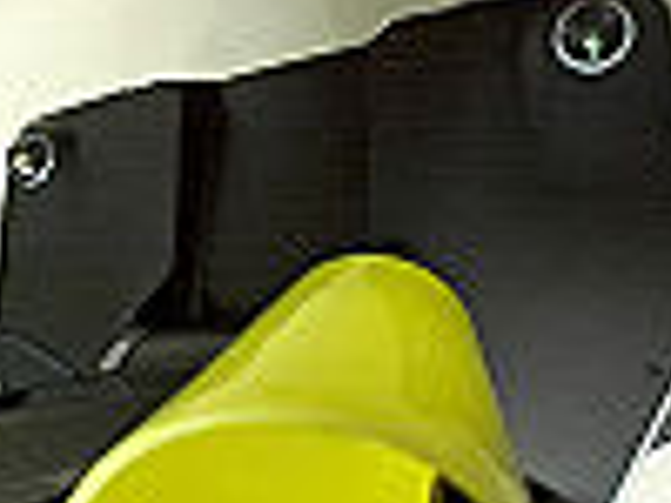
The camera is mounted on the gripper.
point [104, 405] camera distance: 26.4 cm
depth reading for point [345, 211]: 51.4 cm
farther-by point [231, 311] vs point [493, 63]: 10.2 cm
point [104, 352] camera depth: 56.4 cm
